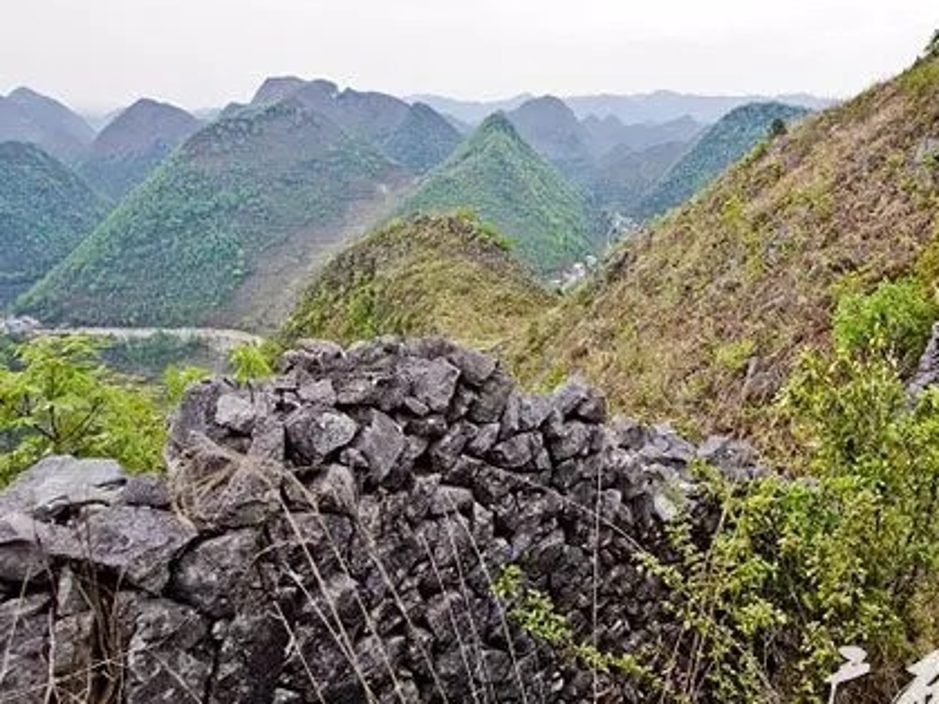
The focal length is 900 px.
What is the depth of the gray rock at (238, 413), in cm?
330.3
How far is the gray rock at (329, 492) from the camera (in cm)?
330.3
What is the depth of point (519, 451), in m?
4.016
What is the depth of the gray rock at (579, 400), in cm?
443.8
